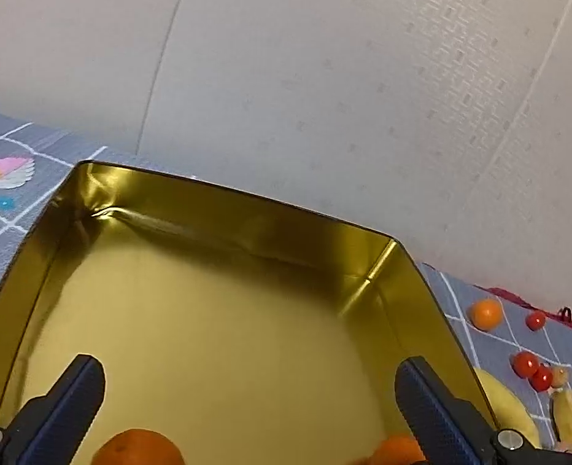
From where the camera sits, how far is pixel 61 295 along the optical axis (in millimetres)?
200

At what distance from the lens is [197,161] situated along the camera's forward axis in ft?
1.40

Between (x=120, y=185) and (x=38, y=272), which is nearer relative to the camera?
(x=38, y=272)

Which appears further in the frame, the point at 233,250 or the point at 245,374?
the point at 233,250

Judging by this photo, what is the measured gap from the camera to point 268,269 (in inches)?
12.00

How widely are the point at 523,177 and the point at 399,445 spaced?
0.39m

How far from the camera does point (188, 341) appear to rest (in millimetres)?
217

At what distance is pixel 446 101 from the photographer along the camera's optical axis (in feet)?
1.23

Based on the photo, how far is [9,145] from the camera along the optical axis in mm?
296

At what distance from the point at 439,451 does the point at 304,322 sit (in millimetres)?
196

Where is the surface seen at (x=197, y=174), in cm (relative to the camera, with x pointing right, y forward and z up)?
(-10.4, 43.4, 7.0)

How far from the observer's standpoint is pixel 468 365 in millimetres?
223

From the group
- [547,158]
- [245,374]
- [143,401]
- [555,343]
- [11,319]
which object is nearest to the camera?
[11,319]

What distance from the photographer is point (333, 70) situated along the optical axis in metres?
0.37

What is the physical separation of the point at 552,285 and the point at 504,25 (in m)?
0.40

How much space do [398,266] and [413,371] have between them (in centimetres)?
22.7

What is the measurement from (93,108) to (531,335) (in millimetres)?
631

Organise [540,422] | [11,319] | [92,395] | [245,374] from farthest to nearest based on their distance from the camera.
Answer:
[540,422]
[245,374]
[11,319]
[92,395]

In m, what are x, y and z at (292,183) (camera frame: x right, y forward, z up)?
(0.008, 0.436, 0.057)

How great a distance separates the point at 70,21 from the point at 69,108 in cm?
11.1

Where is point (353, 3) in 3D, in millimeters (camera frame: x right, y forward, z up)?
(73, 329, 232)

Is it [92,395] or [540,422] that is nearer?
[92,395]

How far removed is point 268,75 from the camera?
1.224 ft
